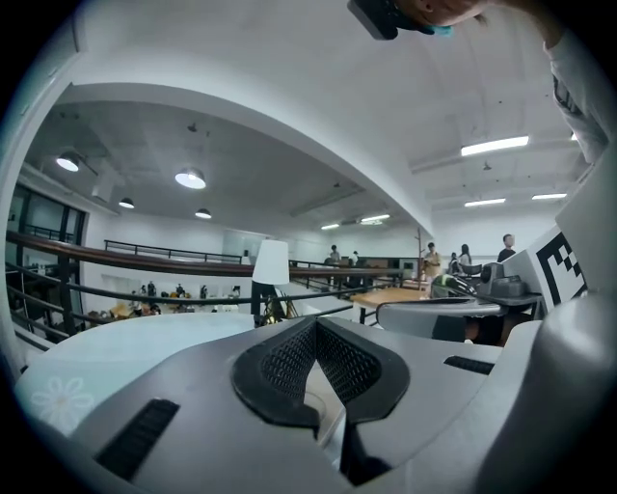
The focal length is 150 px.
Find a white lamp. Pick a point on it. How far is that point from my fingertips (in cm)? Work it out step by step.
Where the fingertips would meet: at (322, 313), depth ≈ 11.0 cm
White lamp: at (271, 270), depth ≈ 54.4 cm
Forward = object depth - fingertip depth = 54.4 - 11.0 = 43.4 cm
Right of the fingertips ≈ -16.5 cm
Down from the fingertips ≈ 4.0 cm
Distance = sqrt(forward^2 + right^2 + down^2) = sqrt(43.4^2 + (-16.5)^2 + 4.0^2) = 46.6 cm
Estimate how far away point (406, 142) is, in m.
2.364
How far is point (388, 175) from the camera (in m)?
2.132
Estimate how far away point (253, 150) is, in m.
2.615
